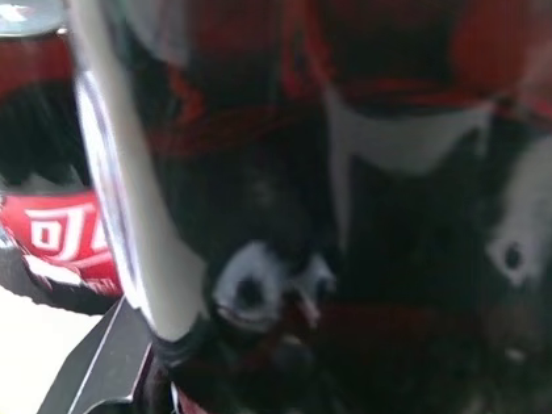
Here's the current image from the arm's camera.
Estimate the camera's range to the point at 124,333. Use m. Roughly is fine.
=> 0.07
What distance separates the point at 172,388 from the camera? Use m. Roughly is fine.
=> 0.06
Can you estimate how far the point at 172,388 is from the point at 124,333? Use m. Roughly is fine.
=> 0.01
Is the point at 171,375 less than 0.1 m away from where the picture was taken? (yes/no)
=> yes
